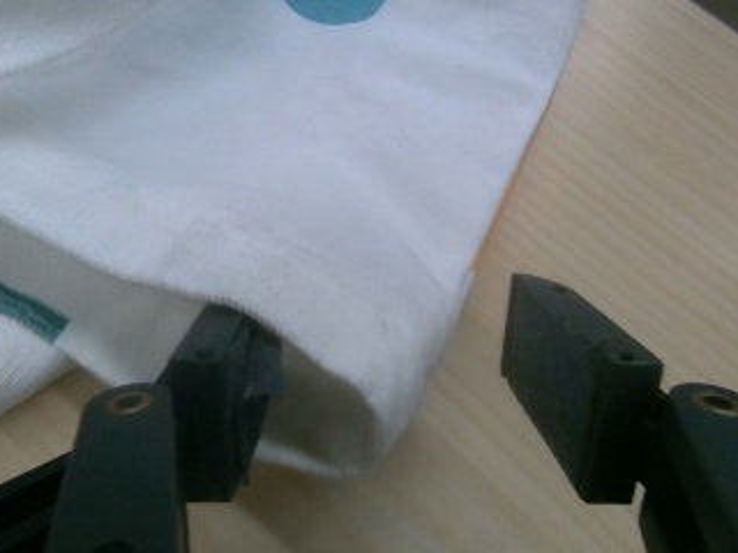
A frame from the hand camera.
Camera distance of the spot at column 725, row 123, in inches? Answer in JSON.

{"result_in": 11.5}

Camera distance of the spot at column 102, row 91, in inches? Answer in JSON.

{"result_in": 5.7}

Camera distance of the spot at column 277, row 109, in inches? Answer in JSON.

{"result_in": 6.5}

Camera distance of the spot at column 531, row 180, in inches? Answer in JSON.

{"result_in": 8.1}

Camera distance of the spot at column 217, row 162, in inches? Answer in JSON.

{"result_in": 5.6}

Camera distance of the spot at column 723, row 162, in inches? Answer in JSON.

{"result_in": 10.6}

